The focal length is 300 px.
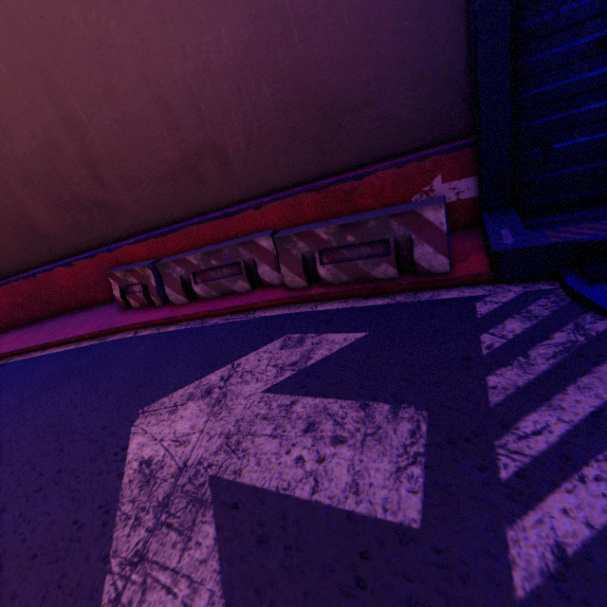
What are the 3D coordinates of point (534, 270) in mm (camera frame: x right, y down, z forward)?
(2608, -370, 3428)

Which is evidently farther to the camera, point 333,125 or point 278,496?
point 333,125

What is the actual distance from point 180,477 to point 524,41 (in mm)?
6064

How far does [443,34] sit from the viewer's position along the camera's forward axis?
425 centimetres

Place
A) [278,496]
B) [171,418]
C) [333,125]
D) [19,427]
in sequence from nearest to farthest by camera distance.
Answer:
[278,496] < [171,418] < [19,427] < [333,125]

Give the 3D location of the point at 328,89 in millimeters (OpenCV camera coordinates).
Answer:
(416, -3543, 5027)

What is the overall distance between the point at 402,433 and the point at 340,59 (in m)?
5.41

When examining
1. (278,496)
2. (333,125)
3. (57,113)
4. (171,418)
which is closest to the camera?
(278,496)

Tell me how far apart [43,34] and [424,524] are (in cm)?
924

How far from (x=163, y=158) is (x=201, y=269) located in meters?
2.73

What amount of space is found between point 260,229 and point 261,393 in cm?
375

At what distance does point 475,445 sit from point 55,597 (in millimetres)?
3159

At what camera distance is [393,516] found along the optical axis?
1.93m

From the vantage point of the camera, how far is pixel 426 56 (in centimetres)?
443

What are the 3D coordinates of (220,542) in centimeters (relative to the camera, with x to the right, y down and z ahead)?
(-58, 167, 211)

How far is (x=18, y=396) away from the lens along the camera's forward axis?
5.11 metres

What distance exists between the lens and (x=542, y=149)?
162 inches

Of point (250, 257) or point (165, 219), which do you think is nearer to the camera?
point (250, 257)

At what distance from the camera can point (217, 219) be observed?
6203 mm

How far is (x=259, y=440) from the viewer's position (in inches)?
109

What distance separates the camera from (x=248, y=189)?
632 cm

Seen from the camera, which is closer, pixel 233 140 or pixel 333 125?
pixel 333 125

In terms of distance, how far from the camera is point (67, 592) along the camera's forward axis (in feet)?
7.05
